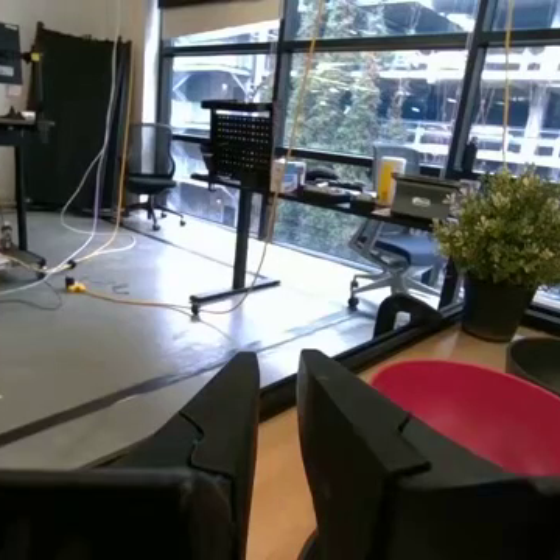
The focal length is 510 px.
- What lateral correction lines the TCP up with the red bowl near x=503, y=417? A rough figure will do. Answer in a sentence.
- The arm's lateral step to align the jaws with the red bowl near x=503, y=417 is 0.20 metres right.
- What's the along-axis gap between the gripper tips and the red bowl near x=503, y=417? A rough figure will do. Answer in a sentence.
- Only counting the approach direction, the red bowl near x=503, y=417 is forward of the fingertip plane by 0.24 metres.
